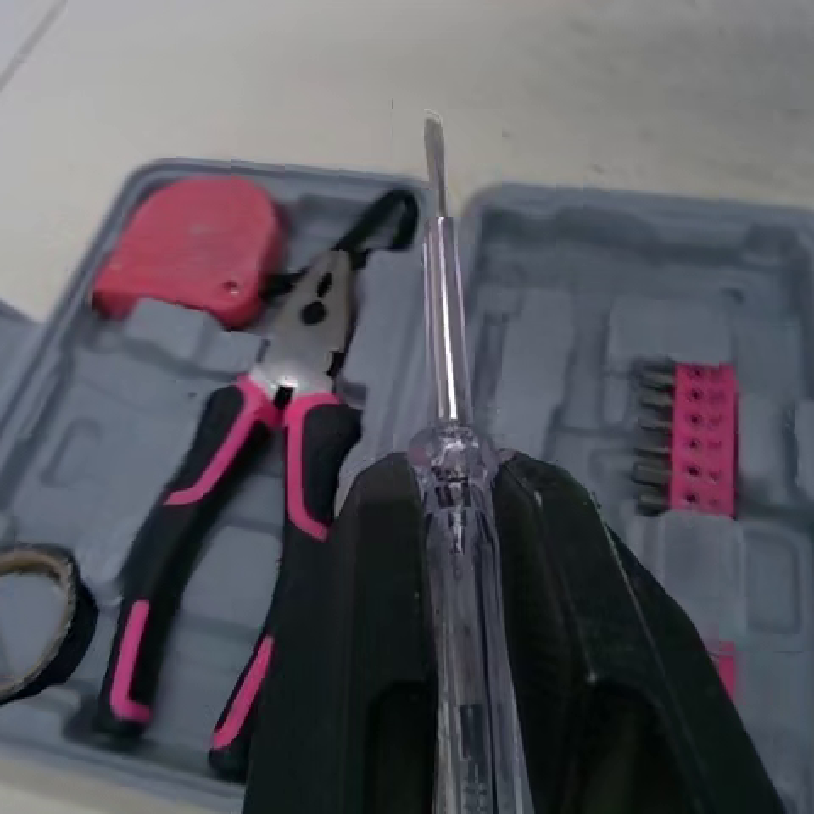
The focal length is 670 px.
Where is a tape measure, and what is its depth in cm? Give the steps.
Location: (192, 246)
Edges: (115, 242), (280, 256)
Size in the image = sqrt((280 - 115)^2 + (256 - 242)^2) = 166 px
True size ≈ 5.9 cm
Depth = focal length * true size / size in the image = 670 * 5.9 / 166 = 23.8 cm
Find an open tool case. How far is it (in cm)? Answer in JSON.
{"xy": [563, 341], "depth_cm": 19.7}
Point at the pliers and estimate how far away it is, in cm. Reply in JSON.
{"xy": [297, 467], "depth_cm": 18.4}
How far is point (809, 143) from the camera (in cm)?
25.4
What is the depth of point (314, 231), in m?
0.24
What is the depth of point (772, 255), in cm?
21.3
